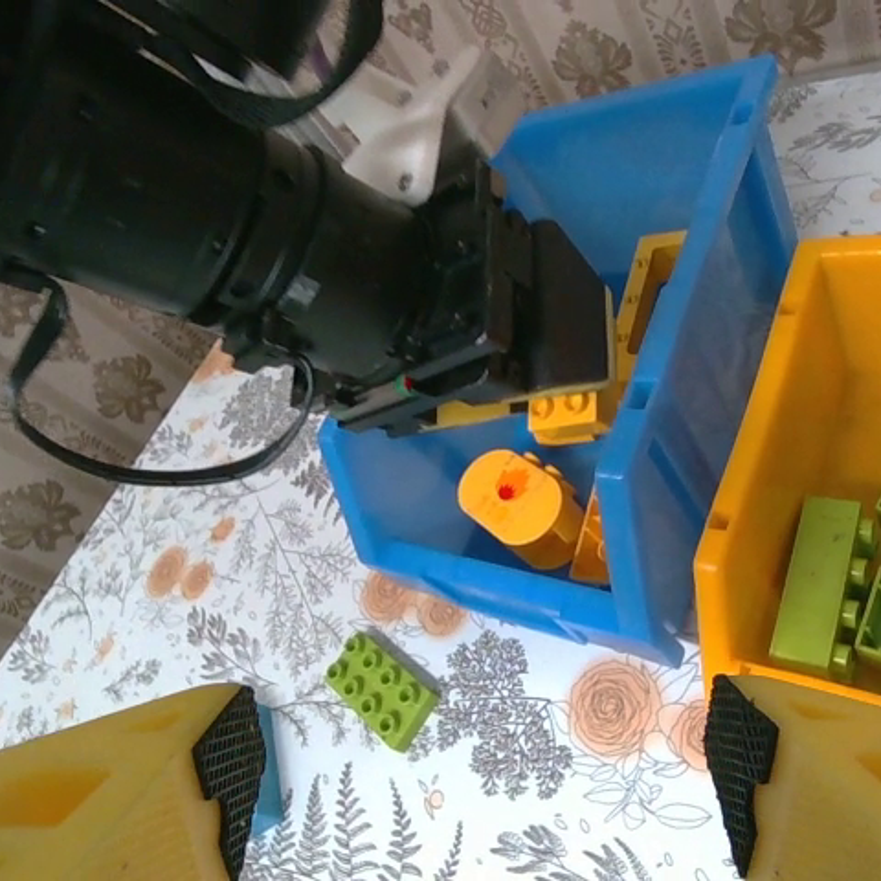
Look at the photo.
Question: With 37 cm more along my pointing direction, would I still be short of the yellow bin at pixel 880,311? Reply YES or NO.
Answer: NO

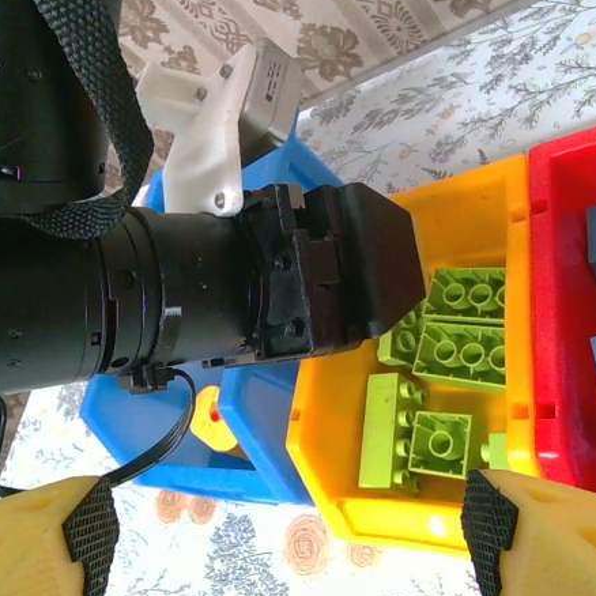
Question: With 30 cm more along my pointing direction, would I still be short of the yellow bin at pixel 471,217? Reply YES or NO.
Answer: NO

